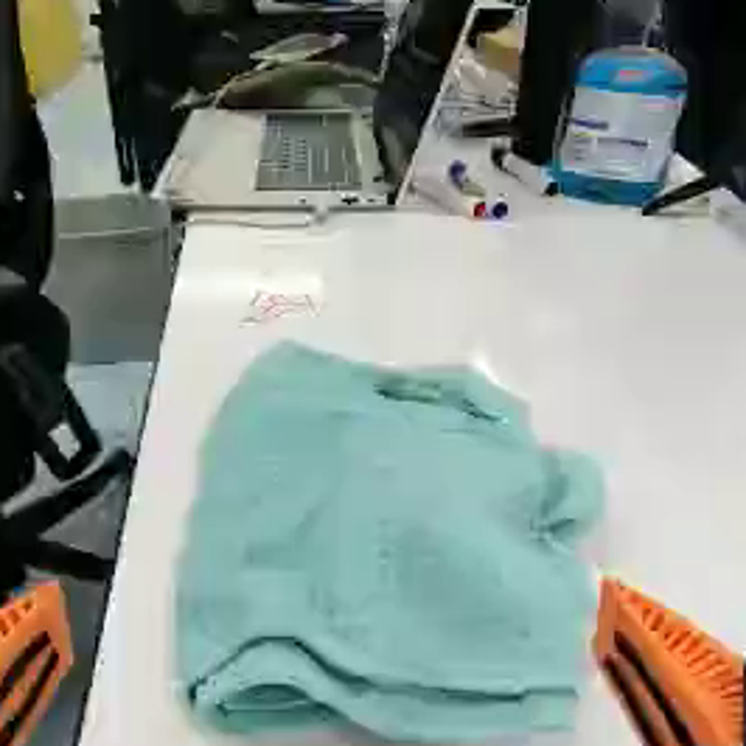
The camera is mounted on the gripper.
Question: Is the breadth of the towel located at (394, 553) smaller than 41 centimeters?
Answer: Yes

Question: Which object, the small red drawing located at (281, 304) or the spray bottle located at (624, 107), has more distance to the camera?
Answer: The spray bottle

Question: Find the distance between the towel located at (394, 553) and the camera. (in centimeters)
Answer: Roughly 26.9 centimeters

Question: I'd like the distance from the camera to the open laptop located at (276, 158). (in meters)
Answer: Roughly 0.696 meters

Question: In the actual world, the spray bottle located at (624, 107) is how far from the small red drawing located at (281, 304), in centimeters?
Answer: Roughly 37.8 centimeters

